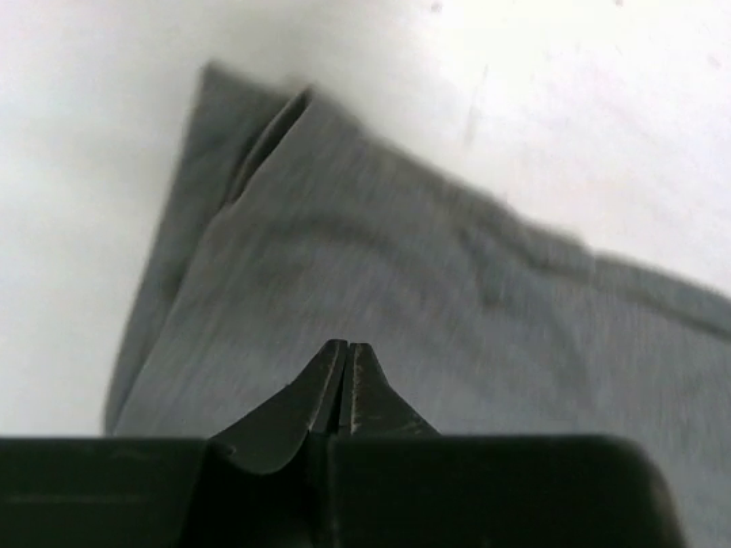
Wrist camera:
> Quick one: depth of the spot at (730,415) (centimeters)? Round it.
about 29 centimeters
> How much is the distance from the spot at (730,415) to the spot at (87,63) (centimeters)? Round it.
about 35 centimeters
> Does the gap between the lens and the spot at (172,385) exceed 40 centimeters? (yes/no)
no
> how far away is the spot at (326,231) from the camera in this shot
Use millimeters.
about 212 millimeters
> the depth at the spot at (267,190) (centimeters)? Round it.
about 20 centimeters
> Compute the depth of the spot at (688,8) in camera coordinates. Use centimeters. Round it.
about 17 centimeters
